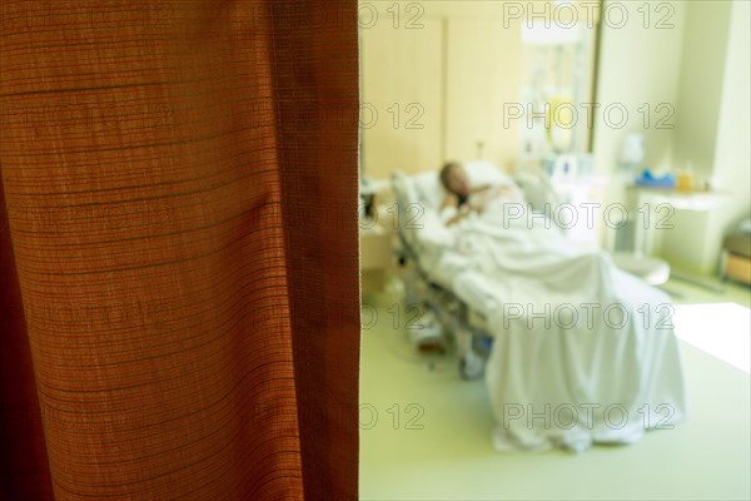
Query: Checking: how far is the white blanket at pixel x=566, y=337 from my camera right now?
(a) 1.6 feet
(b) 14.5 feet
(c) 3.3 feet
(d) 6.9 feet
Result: b
